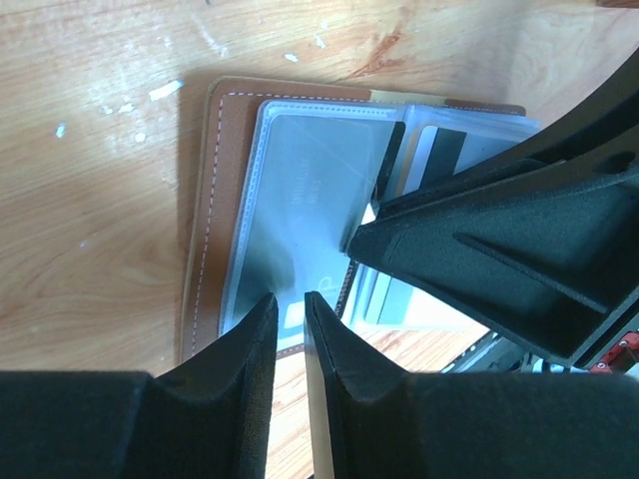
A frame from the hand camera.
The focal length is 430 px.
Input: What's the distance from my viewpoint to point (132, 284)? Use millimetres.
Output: 119 millimetres, roughly.
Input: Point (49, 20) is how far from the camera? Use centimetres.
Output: The camera is 8.4 centimetres from point (49, 20).
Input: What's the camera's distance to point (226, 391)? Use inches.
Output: The camera is 2.4 inches from point (226, 391).
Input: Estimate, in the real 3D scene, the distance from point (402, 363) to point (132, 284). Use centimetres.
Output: I get 17.2 centimetres.
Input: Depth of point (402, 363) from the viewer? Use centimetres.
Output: The depth is 24.7 centimetres.
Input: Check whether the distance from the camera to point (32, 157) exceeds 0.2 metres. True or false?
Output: false
